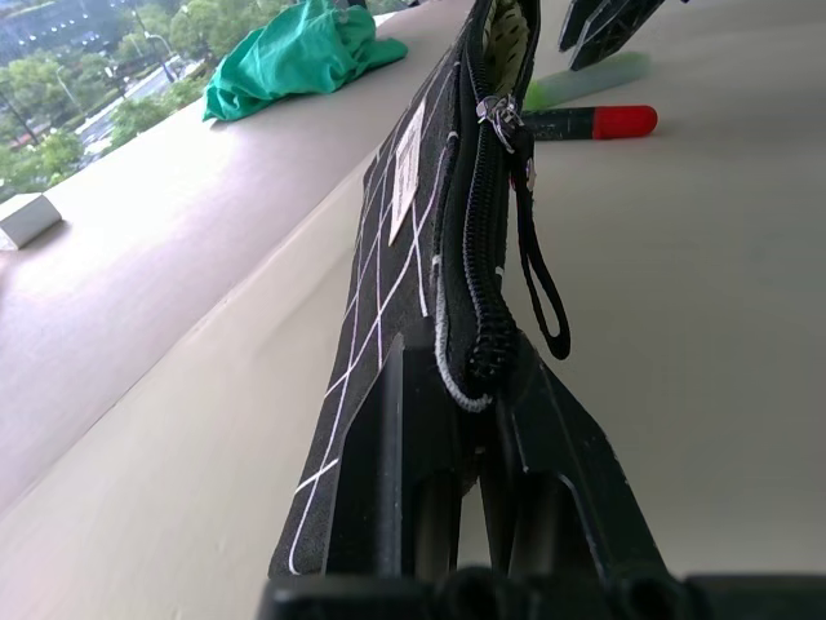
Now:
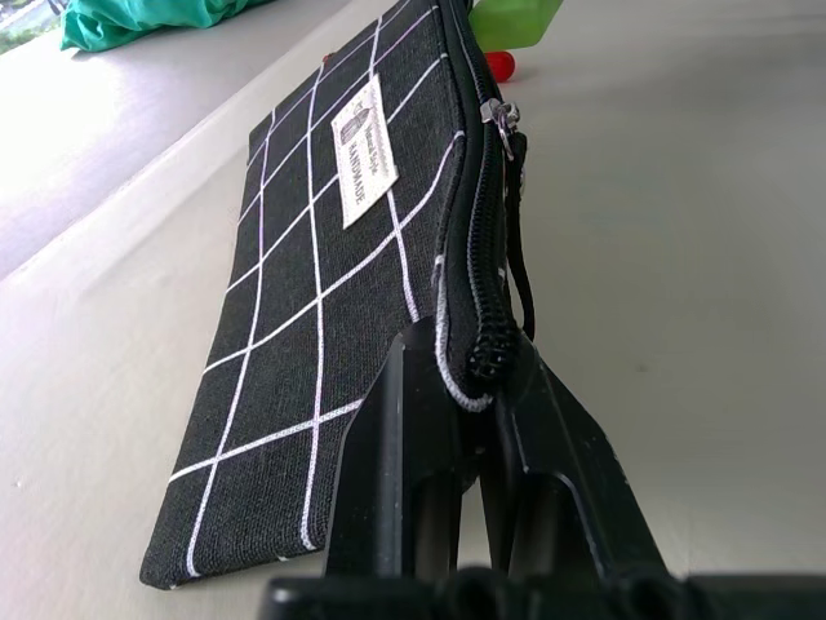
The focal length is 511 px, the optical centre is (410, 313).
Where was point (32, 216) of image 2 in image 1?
[197, 278]
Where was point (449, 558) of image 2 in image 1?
on the gripper
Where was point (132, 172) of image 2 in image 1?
[281, 234]
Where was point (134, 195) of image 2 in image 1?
[288, 257]
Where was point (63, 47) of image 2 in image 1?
[205, 118]
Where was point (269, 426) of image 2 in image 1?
hidden
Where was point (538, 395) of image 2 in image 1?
on the gripper
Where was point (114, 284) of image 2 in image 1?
[281, 345]
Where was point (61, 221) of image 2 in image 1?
[223, 283]
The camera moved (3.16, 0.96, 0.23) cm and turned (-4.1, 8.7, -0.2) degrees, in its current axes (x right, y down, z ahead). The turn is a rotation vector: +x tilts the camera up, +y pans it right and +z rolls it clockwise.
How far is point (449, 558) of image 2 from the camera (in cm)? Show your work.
In image 1: it moves with the camera, so can't triangulate
Estimated depth ≈ 6.8 cm
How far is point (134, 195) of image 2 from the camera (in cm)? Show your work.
In image 1: (288, 257)
Lens distortion: small
Corrected for the turn = (288, 257) rotated by (4.1, -8.7, 0.2) degrees = (201, 215)
Disparity in x = 201 - 134 = 67 px
Pixels from centre = 201 - 410 = -209 px
Depth = (focal length × move right - pixels from centre × move ahead) / disparity = (511 × 3.16 - (-209) × 0.23) / 67 = (1614.76 - (-48.07)) / 67 = 1662.83 / 67 = 24.8 cm
